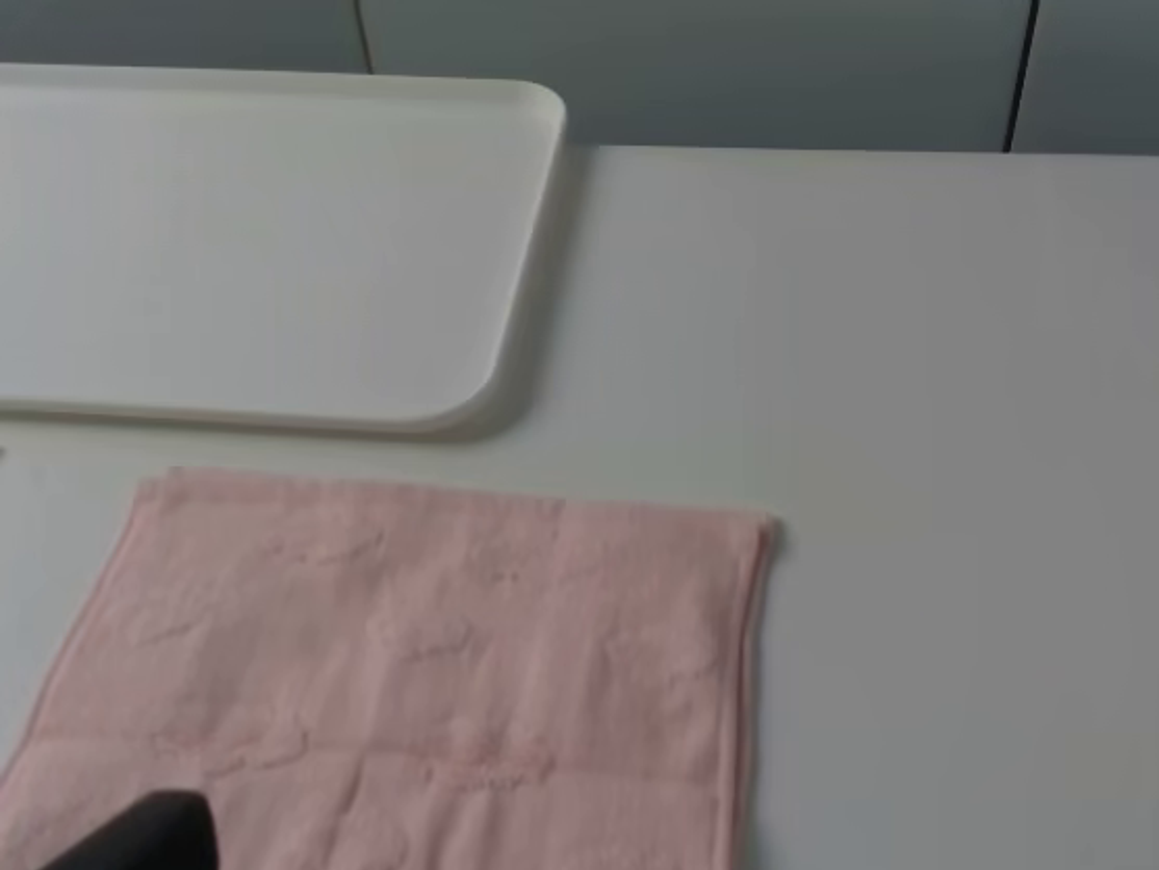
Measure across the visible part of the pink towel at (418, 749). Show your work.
Actual size ≈ 23.5 cm
Opposite edges: (34, 716), (743, 777)
Size in the image = √((743 - 34)² + (777 - 716)²) = 712 px
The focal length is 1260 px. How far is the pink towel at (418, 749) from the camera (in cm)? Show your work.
Depth = focal length × actual size / size in the image = 1260 × 23.5 / 712 = 41.6 cm
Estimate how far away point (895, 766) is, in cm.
41.3
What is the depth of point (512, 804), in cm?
40.2
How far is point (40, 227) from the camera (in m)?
0.60
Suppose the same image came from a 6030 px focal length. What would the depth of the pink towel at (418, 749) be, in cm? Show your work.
Depth = focal length × actual size / size in the image = 6030 × 23.5 / 712 = 199.0 cm
